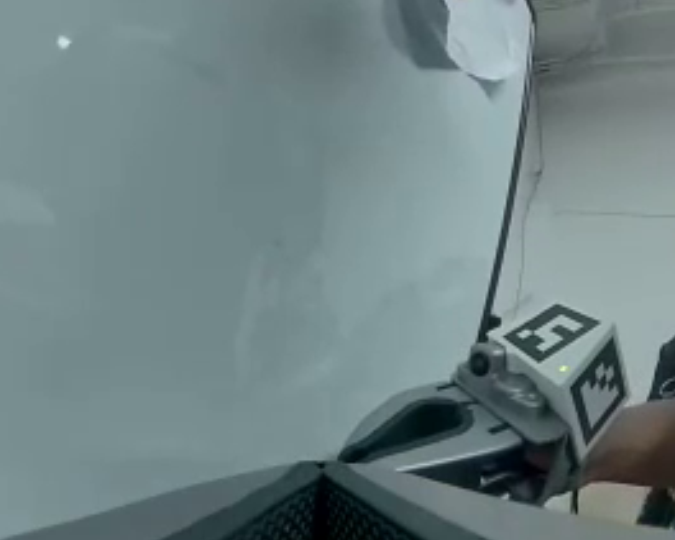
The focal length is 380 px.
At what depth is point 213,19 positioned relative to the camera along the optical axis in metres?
0.19

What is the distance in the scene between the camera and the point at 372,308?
12.60 inches

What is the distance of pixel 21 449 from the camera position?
141mm

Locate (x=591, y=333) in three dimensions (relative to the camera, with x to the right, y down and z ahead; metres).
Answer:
(0.156, 0.039, 0.213)

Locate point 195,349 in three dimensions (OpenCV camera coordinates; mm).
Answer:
(-80, 45, 207)

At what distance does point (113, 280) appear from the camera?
17.0cm

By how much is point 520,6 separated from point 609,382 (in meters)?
0.60

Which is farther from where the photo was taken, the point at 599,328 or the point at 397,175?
the point at 397,175

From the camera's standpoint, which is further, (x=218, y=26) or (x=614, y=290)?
(x=614, y=290)

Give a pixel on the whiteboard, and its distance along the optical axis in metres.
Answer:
(6, 124), 0.126 metres

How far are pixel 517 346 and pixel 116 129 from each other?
264 millimetres

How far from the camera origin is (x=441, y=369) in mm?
428

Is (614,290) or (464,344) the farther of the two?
(614,290)

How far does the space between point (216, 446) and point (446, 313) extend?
0.28 m

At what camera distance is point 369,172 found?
297mm

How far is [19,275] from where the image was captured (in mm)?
138

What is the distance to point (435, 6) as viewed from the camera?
29.8 cm

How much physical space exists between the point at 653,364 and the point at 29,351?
2.02m
